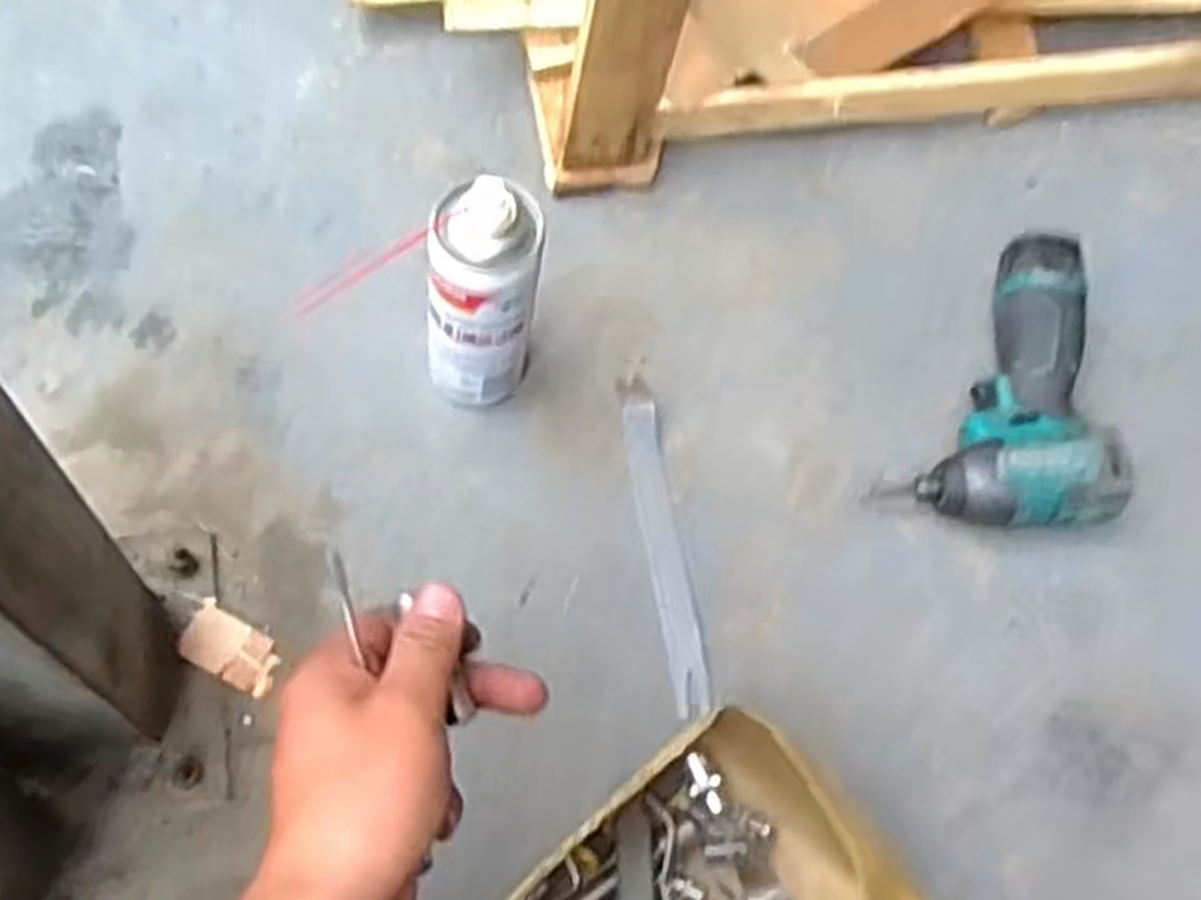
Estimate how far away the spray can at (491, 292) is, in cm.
68.5
